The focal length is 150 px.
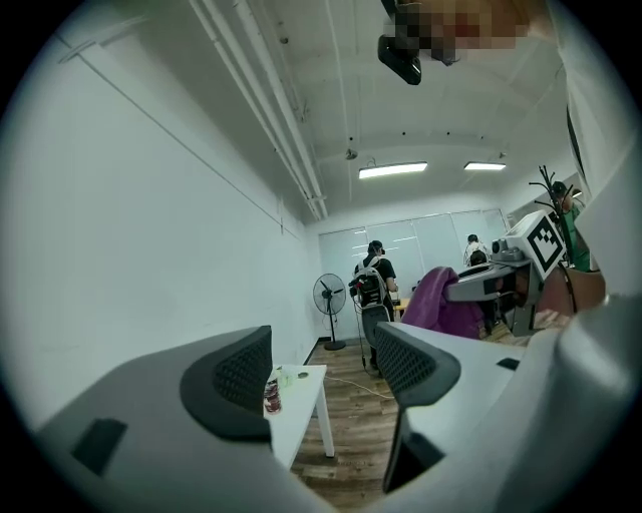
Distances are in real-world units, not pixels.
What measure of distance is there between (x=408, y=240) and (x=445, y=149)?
2.251 meters

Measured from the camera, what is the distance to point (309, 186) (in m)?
2.334

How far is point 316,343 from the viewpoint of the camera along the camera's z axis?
274.6 centimetres

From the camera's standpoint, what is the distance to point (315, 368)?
0.767 metres

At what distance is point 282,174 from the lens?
8.289 feet

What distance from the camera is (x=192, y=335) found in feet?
1.992

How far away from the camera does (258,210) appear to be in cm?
155.9

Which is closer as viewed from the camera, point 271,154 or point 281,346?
point 281,346

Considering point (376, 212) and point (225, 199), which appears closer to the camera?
point (225, 199)

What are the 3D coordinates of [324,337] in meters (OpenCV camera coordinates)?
(0.101, 1.722, 2.896)

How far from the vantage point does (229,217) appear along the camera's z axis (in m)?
1.078

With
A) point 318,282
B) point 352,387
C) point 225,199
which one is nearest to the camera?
point 225,199

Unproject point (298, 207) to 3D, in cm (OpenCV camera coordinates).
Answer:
(-47.8, -105.0, 330.9)

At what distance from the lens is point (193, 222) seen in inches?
28.85

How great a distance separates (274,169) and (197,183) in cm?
167.1

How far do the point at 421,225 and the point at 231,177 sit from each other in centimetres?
373.7

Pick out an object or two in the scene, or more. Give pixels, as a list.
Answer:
- cup [272,394]

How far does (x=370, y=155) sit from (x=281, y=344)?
11.259ft
